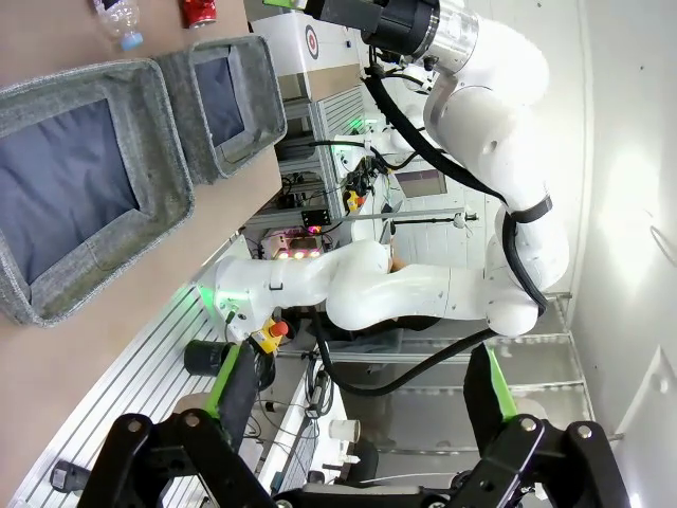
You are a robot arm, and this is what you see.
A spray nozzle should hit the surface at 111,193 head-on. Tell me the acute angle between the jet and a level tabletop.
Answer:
88 degrees
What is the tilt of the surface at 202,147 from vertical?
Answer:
7 degrees
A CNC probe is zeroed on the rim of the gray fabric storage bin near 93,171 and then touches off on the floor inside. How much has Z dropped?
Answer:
75 millimeters
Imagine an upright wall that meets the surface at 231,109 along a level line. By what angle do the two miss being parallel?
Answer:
88 degrees
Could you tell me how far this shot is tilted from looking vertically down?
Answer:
74 degrees
